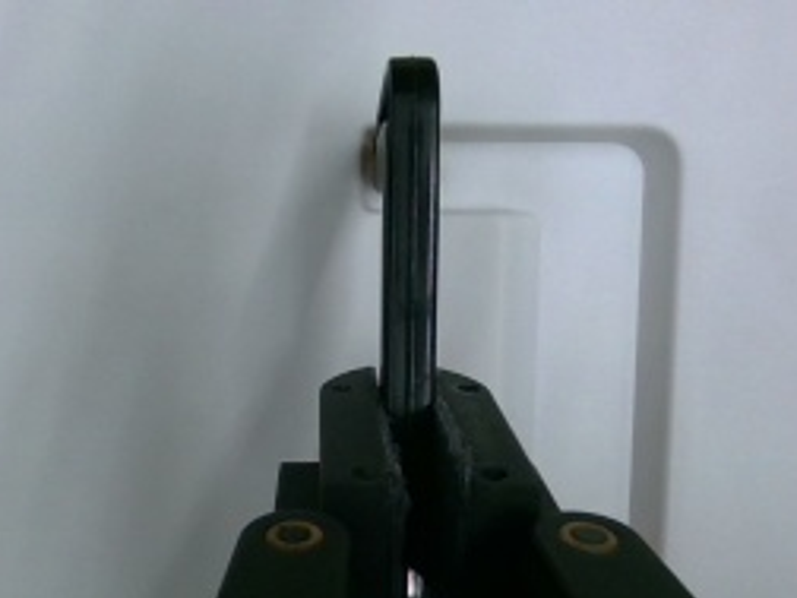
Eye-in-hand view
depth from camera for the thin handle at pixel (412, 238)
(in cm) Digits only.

9.1

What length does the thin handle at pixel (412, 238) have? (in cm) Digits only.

4.9

